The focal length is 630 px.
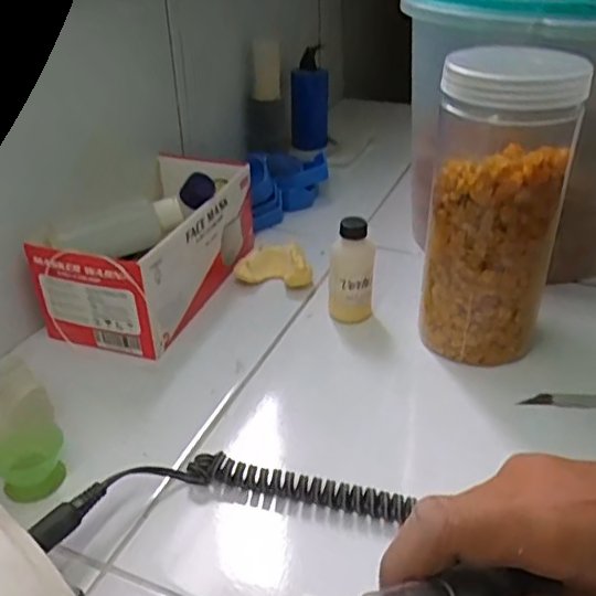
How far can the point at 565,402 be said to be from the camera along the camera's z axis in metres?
0.432

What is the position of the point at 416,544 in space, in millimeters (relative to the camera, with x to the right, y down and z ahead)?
(41, 86, 219)

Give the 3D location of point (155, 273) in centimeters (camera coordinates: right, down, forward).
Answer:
(-10.4, -1.8, 45.9)

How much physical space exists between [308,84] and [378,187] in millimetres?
164

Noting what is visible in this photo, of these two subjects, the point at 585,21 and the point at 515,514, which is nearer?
the point at 515,514

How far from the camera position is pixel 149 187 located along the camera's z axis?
0.648 metres

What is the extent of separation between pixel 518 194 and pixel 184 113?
15.31 inches

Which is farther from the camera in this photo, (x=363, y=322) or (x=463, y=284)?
(x=363, y=322)

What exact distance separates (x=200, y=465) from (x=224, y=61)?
51.7 centimetres

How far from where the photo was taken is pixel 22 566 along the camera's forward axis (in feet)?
0.887

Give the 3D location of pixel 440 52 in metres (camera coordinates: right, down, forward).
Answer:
(0.117, -0.200, 0.513)

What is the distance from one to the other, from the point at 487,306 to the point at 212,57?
46.3 centimetres

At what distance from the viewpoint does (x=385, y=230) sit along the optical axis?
0.796 meters

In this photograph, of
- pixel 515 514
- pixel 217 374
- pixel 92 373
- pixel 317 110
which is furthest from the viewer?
pixel 317 110

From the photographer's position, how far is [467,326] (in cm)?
45.6

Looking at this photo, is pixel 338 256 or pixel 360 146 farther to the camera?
pixel 360 146

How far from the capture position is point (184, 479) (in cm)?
38.6

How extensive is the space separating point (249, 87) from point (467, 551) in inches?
26.49

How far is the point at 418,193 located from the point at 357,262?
154 mm

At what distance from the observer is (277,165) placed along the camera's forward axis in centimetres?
69.8

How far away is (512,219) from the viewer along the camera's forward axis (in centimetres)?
40.5

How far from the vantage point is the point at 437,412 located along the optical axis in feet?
1.641

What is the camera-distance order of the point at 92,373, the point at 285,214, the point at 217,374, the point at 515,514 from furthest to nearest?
the point at 285,214 → the point at 217,374 → the point at 92,373 → the point at 515,514
